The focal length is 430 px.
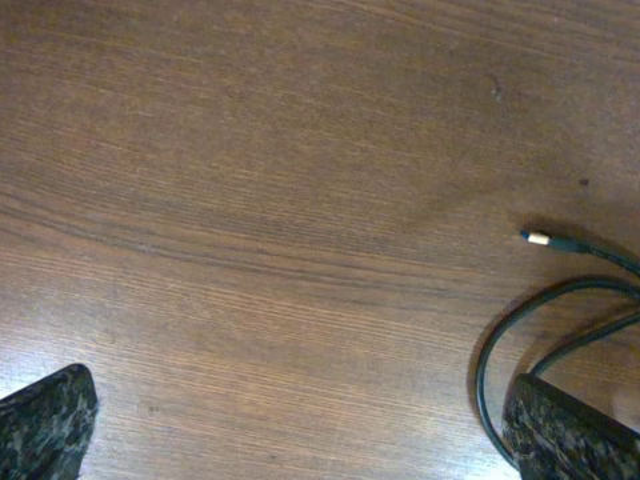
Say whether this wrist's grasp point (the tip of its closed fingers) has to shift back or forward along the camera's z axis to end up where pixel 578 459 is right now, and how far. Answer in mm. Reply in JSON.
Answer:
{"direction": "back", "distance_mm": 20}

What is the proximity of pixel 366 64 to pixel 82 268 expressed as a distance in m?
0.21

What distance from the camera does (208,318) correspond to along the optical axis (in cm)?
26.6

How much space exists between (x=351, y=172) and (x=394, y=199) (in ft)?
0.10

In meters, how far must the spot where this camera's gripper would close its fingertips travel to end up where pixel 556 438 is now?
0.05

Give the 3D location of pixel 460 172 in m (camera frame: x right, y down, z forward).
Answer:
(0.085, -0.041, 0.265)

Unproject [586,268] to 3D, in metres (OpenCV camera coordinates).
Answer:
(0.166, 0.018, 0.273)

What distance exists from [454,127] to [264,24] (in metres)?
0.13

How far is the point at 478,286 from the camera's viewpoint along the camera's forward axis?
0.888ft

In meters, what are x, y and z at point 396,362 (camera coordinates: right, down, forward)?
(0.048, 0.076, 0.272)

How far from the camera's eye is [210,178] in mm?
259

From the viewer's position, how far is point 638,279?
0.902 ft

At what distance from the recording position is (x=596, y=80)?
0.26 metres

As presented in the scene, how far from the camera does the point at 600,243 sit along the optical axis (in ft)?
0.89

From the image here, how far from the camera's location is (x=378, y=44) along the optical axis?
25.8cm

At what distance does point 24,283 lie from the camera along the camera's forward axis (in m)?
0.26

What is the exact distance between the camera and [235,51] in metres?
0.26

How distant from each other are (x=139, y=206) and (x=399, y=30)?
18.8 centimetres

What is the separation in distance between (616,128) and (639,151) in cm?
2.0

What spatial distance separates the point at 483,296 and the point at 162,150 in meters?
0.22

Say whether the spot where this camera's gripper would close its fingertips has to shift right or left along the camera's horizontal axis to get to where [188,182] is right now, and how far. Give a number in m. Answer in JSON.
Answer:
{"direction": "left", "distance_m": 0.076}

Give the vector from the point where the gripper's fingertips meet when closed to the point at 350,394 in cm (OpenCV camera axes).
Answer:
(2.2, 6.3, 17.8)
